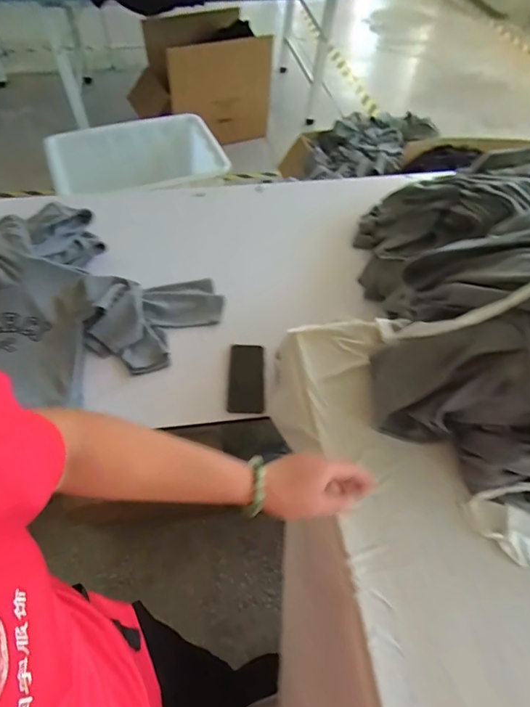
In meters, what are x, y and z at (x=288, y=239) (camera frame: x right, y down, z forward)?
(0.082, -0.408, 1.547)

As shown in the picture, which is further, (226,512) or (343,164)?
(343,164)

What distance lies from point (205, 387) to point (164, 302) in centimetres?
24.6

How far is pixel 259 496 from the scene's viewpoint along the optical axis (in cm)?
45.0

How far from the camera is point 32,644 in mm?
243

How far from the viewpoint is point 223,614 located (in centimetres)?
116.7

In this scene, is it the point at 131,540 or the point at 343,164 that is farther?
the point at 343,164

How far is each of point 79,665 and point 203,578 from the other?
1.03m

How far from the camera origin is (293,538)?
682 mm

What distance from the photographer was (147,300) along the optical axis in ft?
3.12

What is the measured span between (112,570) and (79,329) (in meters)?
0.81

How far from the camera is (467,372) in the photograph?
0.59 m

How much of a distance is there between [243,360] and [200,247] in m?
0.74

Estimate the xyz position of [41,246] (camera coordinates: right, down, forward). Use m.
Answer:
(-0.537, -0.255, 0.995)

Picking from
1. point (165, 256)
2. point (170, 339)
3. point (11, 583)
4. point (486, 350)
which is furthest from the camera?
point (165, 256)

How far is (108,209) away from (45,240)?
322 mm

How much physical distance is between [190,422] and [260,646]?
2.494 feet

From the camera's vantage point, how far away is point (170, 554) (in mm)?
1252

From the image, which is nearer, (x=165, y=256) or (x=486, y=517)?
(x=486, y=517)

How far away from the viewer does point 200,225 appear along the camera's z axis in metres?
1.42

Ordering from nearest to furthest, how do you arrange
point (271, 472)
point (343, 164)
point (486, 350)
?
point (271, 472) < point (486, 350) < point (343, 164)

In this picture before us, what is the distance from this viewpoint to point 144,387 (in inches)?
33.29

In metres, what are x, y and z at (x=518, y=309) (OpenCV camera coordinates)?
(0.329, -0.056, 0.565)
